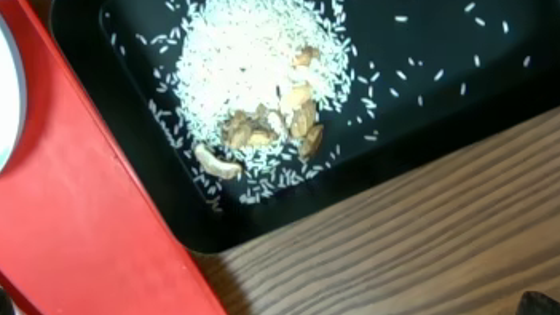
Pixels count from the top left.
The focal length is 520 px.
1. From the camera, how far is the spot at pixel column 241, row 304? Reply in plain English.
The spot at pixel column 241, row 304 has a depth from the camera of 15.1 in.
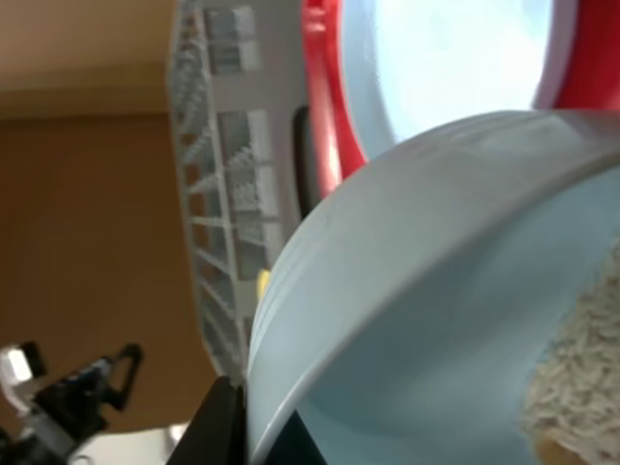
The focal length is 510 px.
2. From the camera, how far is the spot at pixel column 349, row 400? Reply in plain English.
The spot at pixel column 349, row 400 has a depth from the camera of 5.0 in.
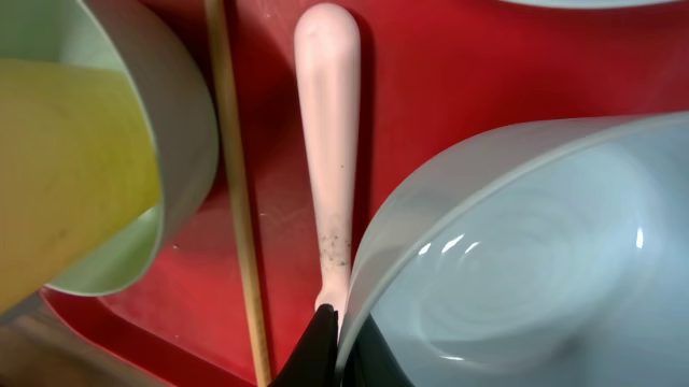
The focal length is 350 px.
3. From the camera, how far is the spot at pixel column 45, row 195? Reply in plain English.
The spot at pixel column 45, row 195 has a depth from the camera of 3.3 in.
